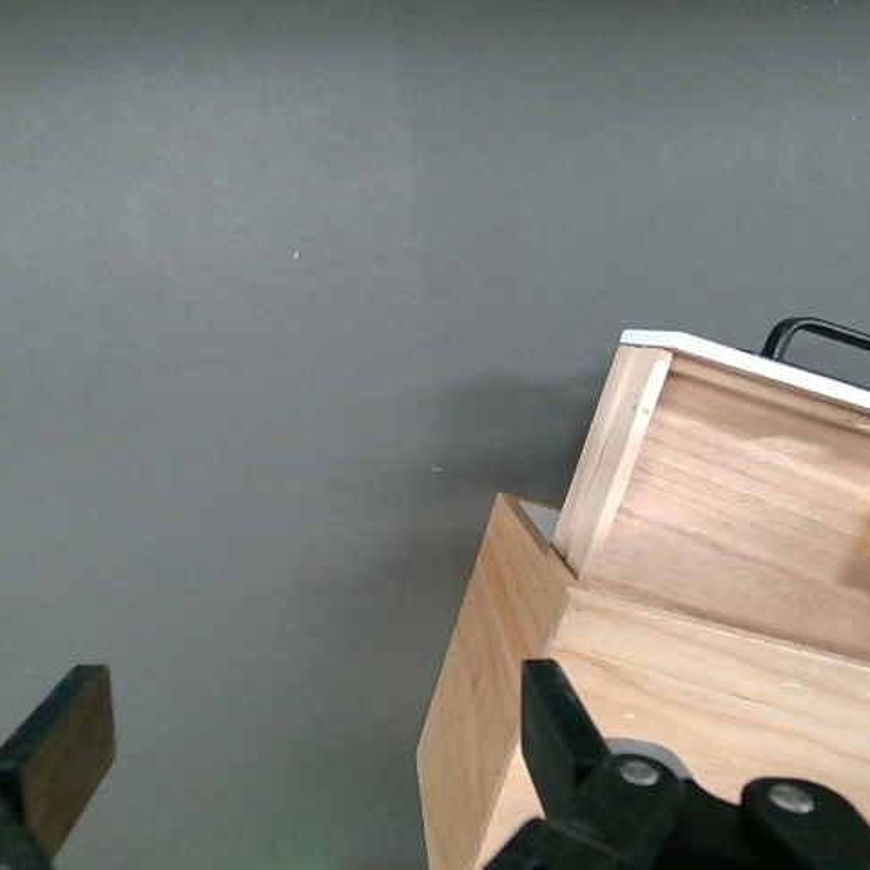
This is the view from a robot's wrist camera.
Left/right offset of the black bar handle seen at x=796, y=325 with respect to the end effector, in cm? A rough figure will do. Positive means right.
26
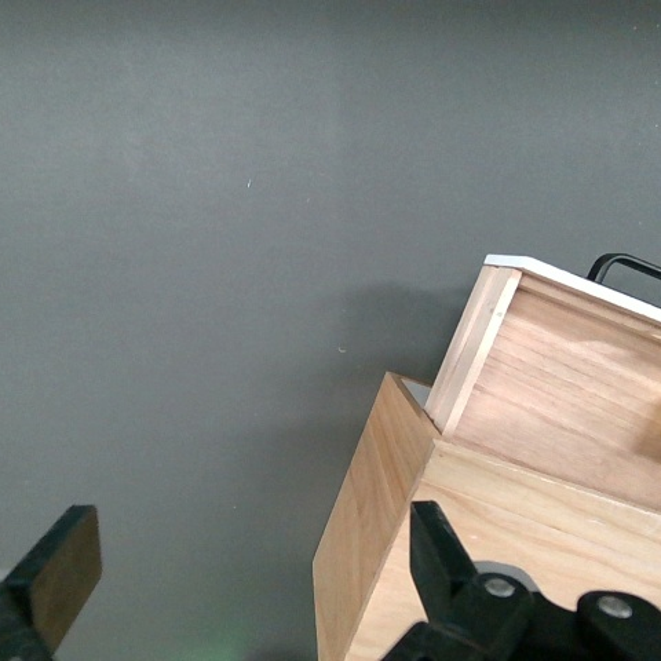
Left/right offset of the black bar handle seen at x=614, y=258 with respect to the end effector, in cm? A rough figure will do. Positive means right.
27
